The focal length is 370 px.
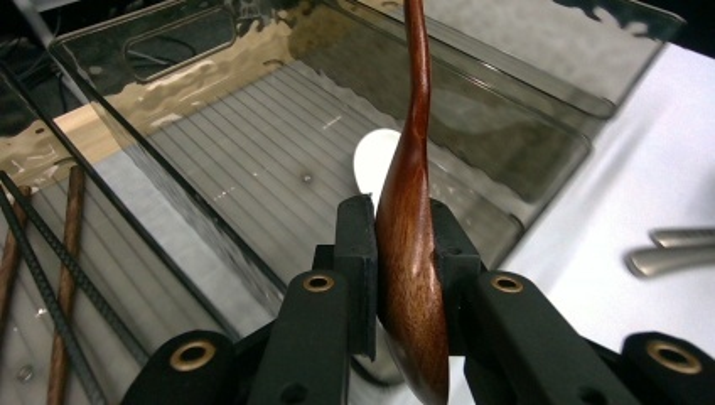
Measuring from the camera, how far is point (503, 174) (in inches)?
9.49

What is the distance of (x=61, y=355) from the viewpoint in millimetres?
174

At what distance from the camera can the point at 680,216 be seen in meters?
0.244

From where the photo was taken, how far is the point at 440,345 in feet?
0.222

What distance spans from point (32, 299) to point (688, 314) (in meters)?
0.360

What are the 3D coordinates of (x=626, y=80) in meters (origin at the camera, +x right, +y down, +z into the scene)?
(0.218, -0.099, 0.294)

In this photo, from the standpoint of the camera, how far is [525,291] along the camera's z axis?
0.211ft

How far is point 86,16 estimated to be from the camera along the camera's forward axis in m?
1.463

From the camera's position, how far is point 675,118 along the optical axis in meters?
0.300

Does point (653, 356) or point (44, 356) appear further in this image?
point (44, 356)

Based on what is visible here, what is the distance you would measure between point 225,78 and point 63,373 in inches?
8.82

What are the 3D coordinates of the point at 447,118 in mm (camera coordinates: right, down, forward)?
(59, -55, 241)

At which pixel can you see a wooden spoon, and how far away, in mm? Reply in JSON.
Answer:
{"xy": [413, 210], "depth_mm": 78}

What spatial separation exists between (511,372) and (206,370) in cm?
4.3

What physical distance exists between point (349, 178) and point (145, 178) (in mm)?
137

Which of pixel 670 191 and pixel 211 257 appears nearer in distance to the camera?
pixel 211 257

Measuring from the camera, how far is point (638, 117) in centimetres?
30.1

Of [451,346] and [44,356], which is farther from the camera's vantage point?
[44,356]
